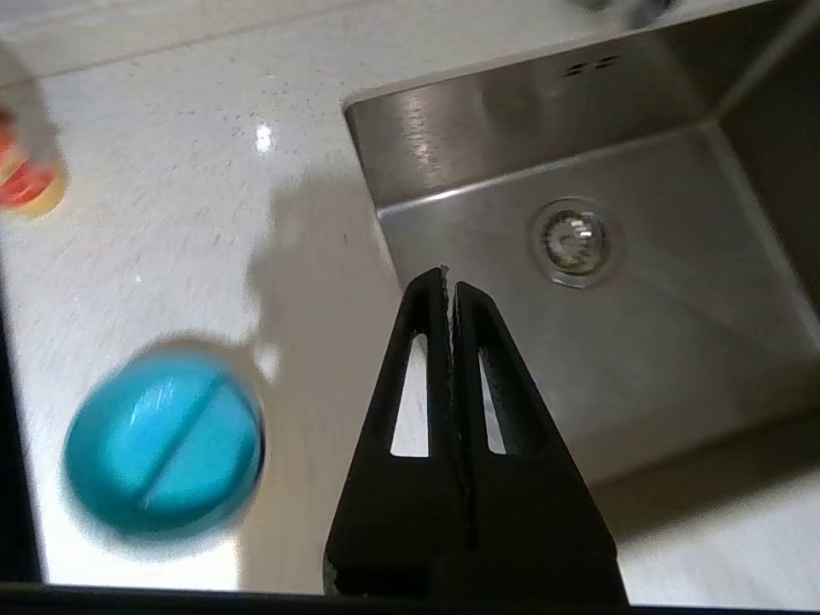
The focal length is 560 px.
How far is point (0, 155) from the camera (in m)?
0.373
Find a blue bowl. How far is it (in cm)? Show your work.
Pixel: (166, 443)
Edge pixels: (100, 386), (228, 513)
Apparent span = sqrt((228 - 100)^2 + (513 - 386)^2) = 180 px
Physical span: about 11.9 cm
Depth = focal length * physical span / apparent span = 560 * 11.9 / 180 = 37.0 cm
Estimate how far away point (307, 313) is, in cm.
43.2
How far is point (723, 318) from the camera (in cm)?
68.3
